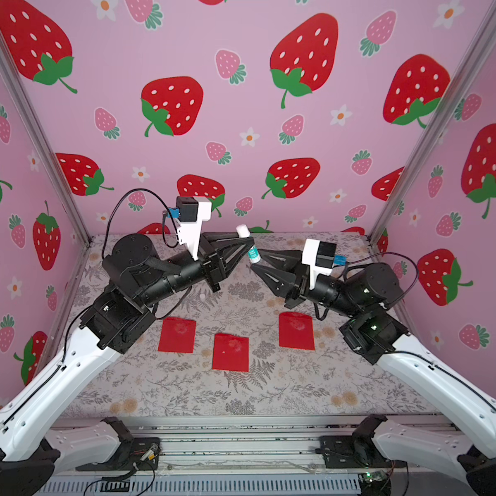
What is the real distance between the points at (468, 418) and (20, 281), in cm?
102.4
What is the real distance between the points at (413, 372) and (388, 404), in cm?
46.4
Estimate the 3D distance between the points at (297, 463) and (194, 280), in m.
0.59
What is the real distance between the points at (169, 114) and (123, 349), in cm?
73.4
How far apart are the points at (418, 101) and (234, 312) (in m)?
0.83
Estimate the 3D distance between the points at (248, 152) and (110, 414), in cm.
89.0
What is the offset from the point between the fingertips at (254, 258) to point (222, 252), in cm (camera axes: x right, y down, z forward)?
-6.1, -0.6, -7.1
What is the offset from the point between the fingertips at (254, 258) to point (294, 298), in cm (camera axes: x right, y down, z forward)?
6.9, 7.2, -0.6
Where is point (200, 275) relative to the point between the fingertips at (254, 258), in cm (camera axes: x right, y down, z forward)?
-9.5, 2.9, -6.5
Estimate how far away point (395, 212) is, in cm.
113.7
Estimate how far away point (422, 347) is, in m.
0.49
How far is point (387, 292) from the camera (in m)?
0.46
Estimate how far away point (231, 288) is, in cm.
108.7
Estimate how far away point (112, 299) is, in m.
0.46
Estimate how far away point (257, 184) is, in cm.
109.2
